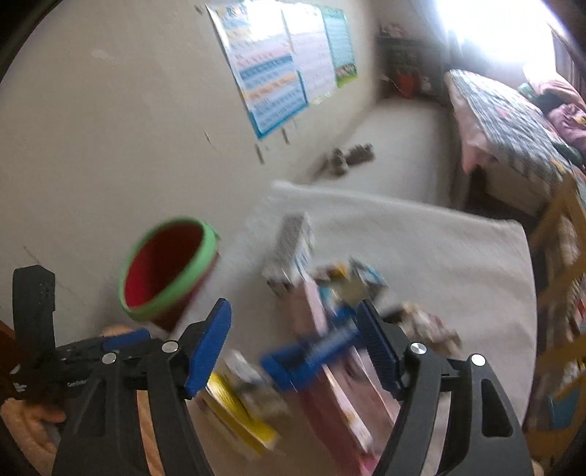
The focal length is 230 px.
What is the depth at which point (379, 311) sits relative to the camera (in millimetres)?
257

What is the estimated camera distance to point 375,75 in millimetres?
1532

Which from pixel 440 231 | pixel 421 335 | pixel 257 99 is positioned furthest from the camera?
pixel 257 99

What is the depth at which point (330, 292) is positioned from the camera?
0.830 feet

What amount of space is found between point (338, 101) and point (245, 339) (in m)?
1.366

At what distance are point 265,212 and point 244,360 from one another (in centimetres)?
26.9

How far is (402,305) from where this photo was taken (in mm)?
251

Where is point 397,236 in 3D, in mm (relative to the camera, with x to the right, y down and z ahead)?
(158, -15, 313)

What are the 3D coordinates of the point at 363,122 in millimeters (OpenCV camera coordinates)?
(546, -959, 1495)

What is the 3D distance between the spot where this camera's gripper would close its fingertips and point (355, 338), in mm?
91

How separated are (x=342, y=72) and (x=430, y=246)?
53.38 inches

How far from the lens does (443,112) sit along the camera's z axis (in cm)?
145.3

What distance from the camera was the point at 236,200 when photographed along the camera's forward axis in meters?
0.771

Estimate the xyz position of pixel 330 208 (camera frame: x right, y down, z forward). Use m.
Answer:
(0.065, -0.066, 0.378)

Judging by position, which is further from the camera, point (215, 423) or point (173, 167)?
point (173, 167)

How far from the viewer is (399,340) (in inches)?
3.17

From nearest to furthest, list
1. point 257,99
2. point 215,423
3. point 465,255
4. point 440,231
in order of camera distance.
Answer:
point 215,423, point 465,255, point 440,231, point 257,99

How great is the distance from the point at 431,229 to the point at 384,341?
0.957ft

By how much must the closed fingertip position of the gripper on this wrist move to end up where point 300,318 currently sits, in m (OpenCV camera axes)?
(0.007, 0.039, 0.098)

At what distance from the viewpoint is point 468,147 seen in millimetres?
437

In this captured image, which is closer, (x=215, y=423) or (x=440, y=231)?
(x=215, y=423)

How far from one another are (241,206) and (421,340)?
0.742 m

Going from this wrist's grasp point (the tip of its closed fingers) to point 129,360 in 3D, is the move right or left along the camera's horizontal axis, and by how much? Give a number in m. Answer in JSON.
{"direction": "left", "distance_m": 0.062}

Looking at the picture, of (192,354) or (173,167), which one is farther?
(173,167)

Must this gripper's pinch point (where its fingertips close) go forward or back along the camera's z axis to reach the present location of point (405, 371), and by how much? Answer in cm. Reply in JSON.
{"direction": "back", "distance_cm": 6.2}

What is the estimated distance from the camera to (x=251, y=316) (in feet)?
0.965

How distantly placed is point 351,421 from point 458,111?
3.523ft
